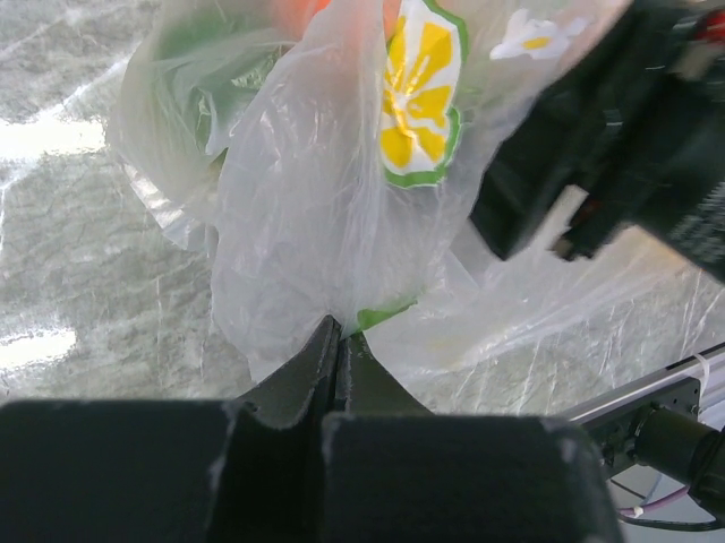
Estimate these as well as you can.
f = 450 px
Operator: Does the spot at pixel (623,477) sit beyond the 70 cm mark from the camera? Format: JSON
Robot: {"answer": false}
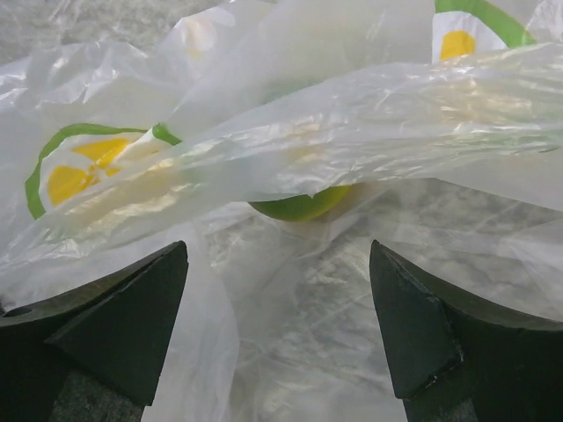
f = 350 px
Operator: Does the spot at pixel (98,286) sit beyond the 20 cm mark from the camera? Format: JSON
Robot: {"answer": false}
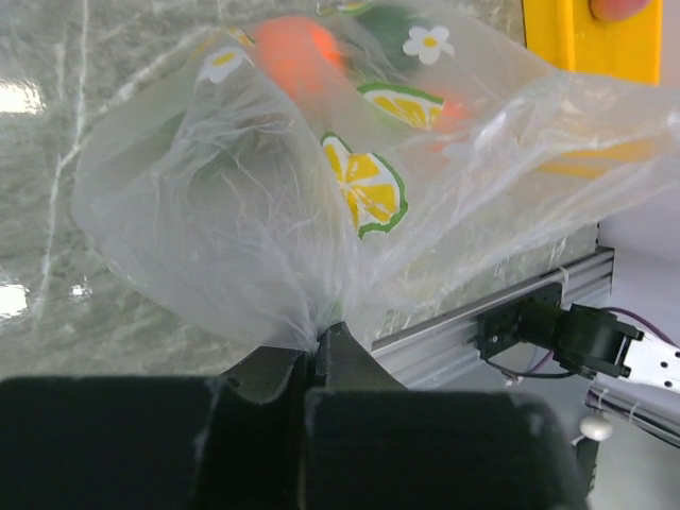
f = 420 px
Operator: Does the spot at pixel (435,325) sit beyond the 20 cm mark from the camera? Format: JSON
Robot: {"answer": true}
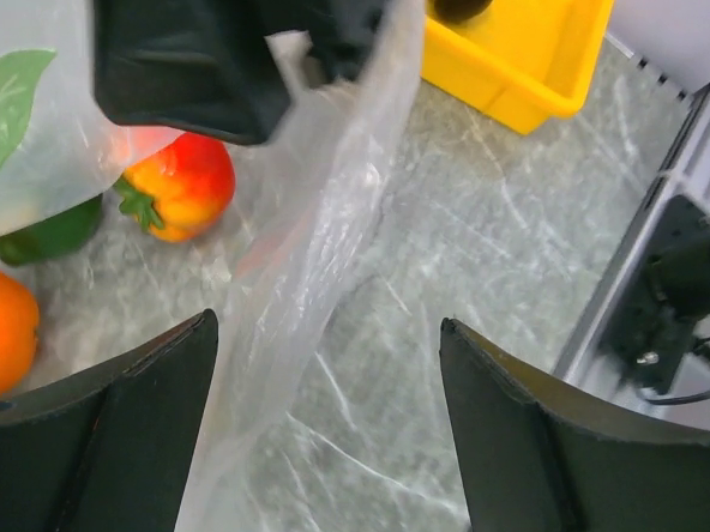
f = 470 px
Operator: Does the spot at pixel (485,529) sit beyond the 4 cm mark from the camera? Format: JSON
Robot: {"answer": true}
